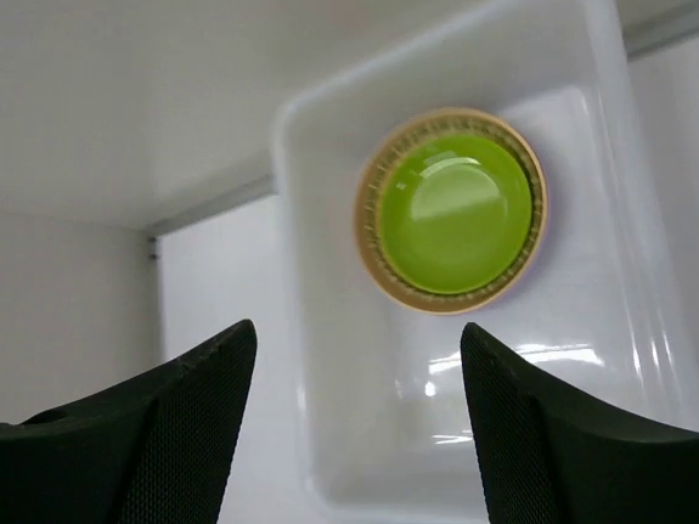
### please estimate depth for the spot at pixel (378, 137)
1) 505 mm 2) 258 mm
1

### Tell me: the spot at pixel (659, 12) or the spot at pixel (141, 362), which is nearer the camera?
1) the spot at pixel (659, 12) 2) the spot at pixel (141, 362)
1

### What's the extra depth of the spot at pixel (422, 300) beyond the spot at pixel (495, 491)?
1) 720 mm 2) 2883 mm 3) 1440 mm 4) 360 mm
4

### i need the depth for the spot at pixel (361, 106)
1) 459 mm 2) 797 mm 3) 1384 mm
1

